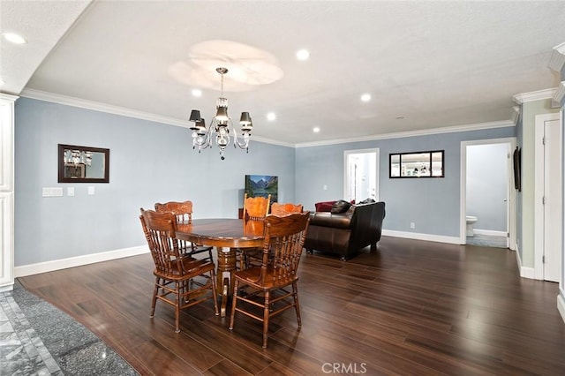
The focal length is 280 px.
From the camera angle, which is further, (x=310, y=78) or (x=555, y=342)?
(x=310, y=78)

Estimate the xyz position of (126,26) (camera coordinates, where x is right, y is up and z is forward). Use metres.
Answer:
(-1.23, 1.27, 2.20)

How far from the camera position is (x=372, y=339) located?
2.19 meters

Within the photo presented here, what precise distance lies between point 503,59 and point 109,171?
540 centimetres

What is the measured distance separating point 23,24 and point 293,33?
1.88m

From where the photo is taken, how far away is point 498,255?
4.93 meters

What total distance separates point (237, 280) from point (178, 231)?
73 cm

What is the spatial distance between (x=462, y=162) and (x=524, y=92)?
2.33m

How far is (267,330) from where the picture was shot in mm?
2105

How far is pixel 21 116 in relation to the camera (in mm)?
3703

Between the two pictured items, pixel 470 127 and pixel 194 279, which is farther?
pixel 470 127

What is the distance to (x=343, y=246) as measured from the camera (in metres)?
4.47

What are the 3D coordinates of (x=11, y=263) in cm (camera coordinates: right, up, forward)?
(-315, -87, 322)

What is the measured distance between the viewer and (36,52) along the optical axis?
2273 mm

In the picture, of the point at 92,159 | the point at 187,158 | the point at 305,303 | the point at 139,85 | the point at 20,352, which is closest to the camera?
the point at 20,352

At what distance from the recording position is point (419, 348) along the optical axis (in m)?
2.07

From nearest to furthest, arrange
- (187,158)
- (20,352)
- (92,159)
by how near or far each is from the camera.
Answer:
(20,352) → (92,159) → (187,158)

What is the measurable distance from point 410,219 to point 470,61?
4.32 m

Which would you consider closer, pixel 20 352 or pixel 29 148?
pixel 20 352

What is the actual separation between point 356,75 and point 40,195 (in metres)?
4.48

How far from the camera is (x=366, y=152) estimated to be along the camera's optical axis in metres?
7.14

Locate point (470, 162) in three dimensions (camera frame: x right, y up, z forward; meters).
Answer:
(5.15, 0.69, 7.59)

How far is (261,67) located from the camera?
2938mm
